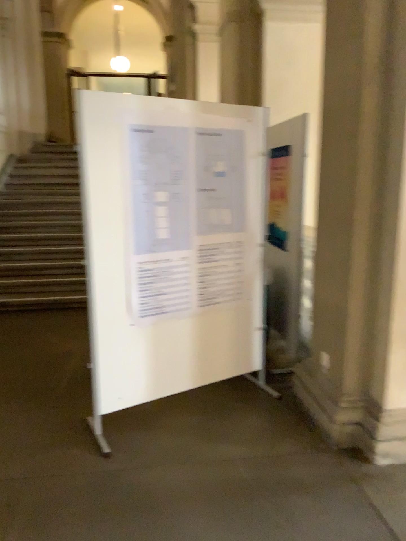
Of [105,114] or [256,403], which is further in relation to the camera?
[256,403]

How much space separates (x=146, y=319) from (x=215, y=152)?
3.59ft

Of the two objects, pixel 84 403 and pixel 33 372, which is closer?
pixel 84 403

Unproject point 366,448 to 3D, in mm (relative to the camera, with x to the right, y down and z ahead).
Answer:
(875, 968, 2420)

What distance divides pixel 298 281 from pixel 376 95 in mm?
1672

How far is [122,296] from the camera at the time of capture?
8.48ft

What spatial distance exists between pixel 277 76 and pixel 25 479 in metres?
4.21

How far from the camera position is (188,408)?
294cm

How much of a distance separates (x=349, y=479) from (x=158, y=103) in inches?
88.2

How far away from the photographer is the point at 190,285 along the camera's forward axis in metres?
2.80

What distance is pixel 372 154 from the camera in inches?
90.5

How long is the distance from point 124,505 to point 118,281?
1.14m

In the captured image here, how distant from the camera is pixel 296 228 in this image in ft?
11.5

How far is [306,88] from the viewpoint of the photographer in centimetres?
455

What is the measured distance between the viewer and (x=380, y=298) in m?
2.38

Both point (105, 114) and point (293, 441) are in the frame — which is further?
point (293, 441)

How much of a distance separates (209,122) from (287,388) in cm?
191

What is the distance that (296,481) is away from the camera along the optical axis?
2.23 metres

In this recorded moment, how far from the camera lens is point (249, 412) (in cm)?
291

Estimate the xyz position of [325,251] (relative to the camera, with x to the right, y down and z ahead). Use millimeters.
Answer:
(755, -108, 2775)

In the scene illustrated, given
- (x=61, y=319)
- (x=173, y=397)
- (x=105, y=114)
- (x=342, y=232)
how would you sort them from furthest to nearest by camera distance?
(x=61, y=319), (x=173, y=397), (x=342, y=232), (x=105, y=114)

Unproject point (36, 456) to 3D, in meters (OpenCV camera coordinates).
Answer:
(-0.92, 1.03, 2.45)

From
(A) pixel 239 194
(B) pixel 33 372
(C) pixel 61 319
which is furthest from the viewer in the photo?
(C) pixel 61 319
